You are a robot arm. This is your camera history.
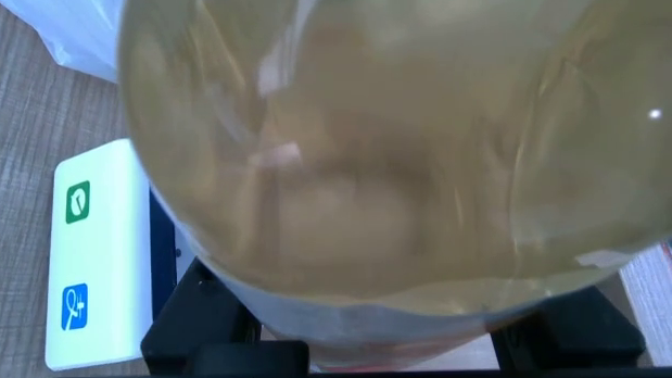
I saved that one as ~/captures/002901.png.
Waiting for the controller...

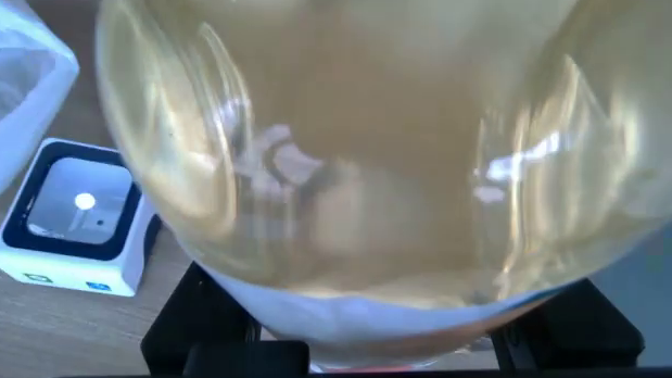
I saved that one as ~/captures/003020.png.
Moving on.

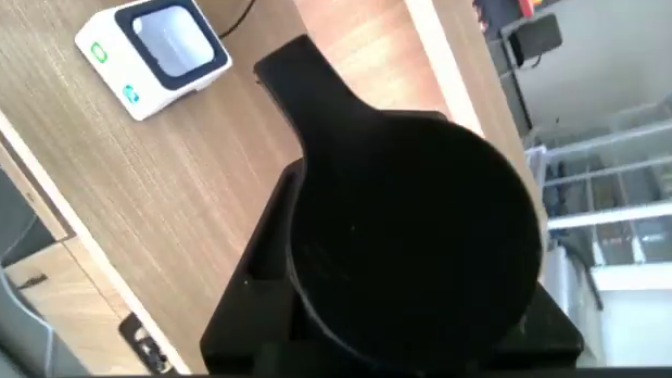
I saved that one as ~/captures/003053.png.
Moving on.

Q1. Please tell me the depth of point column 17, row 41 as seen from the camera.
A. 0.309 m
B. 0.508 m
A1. A. 0.309 m

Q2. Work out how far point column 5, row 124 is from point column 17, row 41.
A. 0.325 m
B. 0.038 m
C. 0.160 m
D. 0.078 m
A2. D. 0.078 m

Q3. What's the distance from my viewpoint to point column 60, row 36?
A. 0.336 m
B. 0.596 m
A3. A. 0.336 m

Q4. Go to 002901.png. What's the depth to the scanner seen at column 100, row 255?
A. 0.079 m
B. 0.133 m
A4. B. 0.133 m

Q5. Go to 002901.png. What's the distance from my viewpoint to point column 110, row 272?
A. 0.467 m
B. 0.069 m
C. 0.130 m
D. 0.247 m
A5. C. 0.130 m

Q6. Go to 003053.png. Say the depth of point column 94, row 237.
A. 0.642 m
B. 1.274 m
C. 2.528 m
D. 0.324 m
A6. D. 0.324 m

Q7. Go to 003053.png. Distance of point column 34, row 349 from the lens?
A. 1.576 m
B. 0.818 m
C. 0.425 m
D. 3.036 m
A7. B. 0.818 m

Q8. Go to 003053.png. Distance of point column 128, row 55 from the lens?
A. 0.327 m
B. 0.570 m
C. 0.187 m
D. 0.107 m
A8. A. 0.327 m

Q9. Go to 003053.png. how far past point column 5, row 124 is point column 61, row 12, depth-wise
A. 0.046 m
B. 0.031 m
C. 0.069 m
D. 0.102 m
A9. A. 0.046 m

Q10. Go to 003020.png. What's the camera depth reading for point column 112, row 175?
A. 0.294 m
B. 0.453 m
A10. A. 0.294 m

